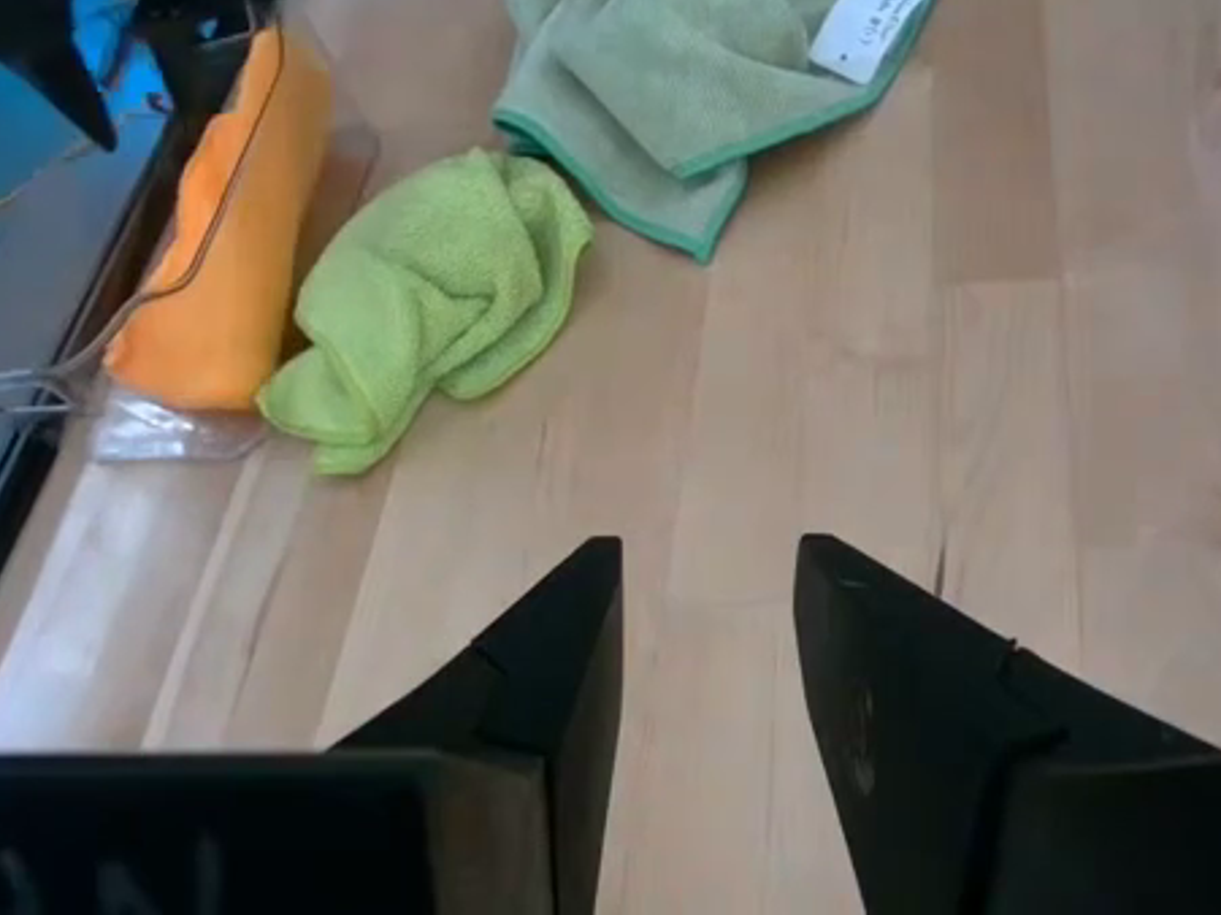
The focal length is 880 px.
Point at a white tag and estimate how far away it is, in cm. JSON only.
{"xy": [862, 31], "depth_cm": 41.1}
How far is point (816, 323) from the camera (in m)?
0.367
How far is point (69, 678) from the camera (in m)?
0.425
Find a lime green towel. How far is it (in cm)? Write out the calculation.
Location: (439, 282)
Endpoints: (268, 419), (569, 193)
Size in pixels = √((569 - 268)² + (419 - 193)²) = 376 px
Physical size ≈ 18.0 cm
Distance = focal length · physical size / size in pixels = 880 · 18.0 / 376 = 42.1 cm
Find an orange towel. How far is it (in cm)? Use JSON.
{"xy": [193, 355], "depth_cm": 43.1}
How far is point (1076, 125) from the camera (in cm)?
36.6
